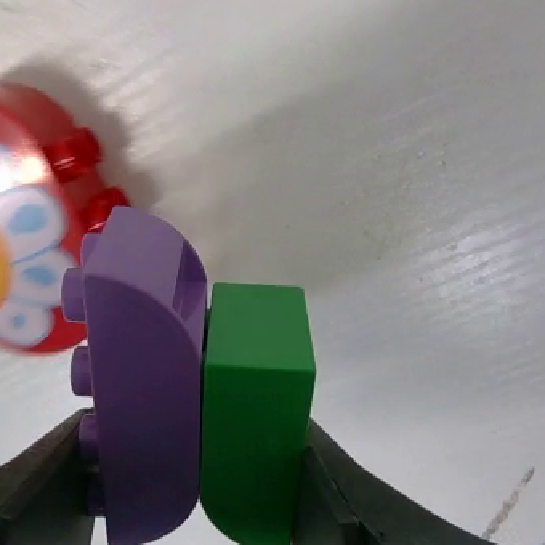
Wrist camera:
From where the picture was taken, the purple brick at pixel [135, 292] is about 10 centimetres away.
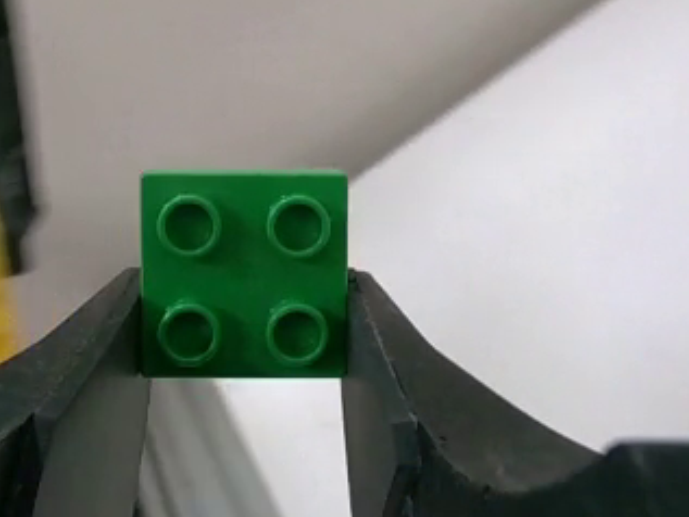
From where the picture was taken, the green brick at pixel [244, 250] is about 13 centimetres away.
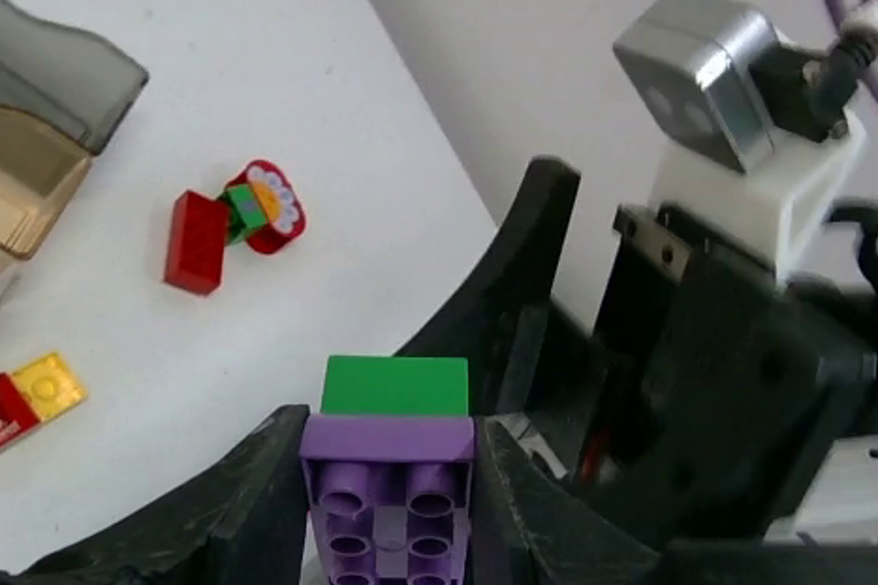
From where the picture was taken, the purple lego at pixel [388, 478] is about 14 centimetres away.
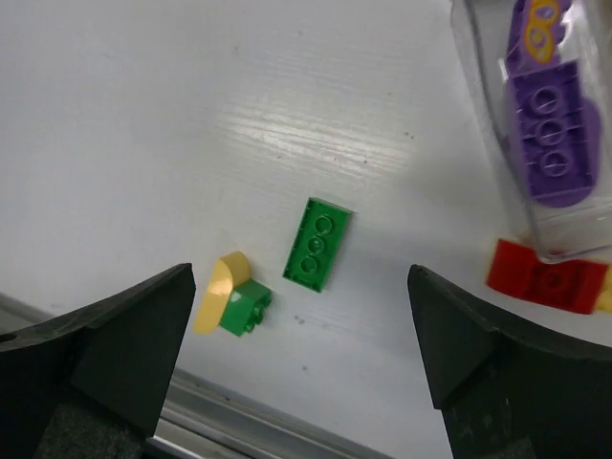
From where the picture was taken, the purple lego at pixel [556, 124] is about 19 centimetres away.
